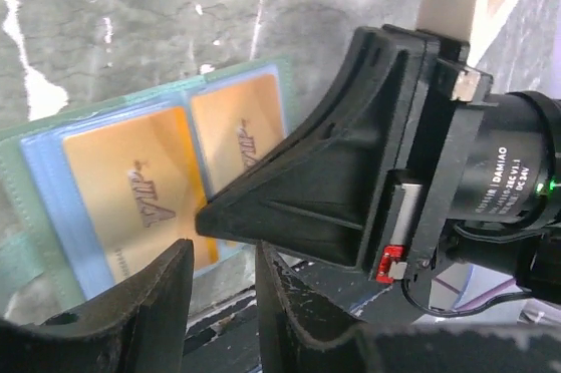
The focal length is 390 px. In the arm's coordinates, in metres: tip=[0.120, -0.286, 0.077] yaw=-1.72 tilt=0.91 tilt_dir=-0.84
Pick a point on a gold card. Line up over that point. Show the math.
Gold card: pixel (133, 165)
Going straight down, the gripper lands at: (157, 217)
Offset right in the image ≈ -0.012 m
Offset up in the image ≈ 0.027 m
Image right, in the arm's axes = (cos(yaw), sin(yaw)) = (cos(-1.72), sin(-1.72)) = (-0.149, -0.989)
Image up, in the arm's axes = (-sin(yaw), cos(yaw)) = (0.989, -0.149)
Move = offset right × image right + offset up × image up = -0.012 × (-0.149, -0.989) + 0.027 × (0.989, -0.149) = (0.028, 0.008) m
New position = tip + move = (0.120, -0.286) + (0.028, 0.008) = (0.148, -0.278) m
Distance to move = √(0.028² + 0.008²) = 0.029 m
Lined up before moving (within 0.02 m)? 0.029 ≥ 0.02, so no
